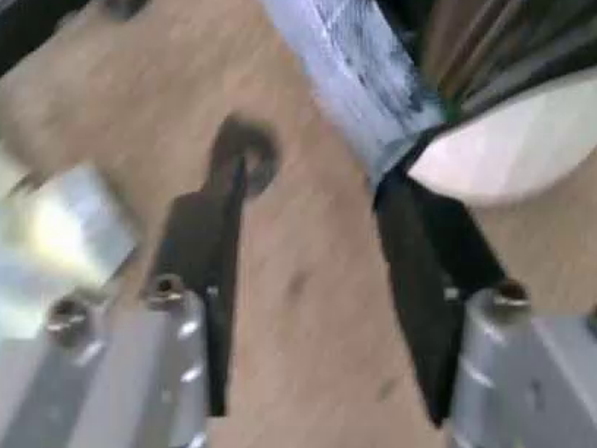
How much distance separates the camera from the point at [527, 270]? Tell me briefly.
329 millimetres.
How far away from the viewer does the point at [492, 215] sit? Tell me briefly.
About 343 millimetres from the camera.
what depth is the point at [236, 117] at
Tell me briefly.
398 millimetres, roughly.
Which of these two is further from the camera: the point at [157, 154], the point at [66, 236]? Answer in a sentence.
The farther one is the point at [157, 154].
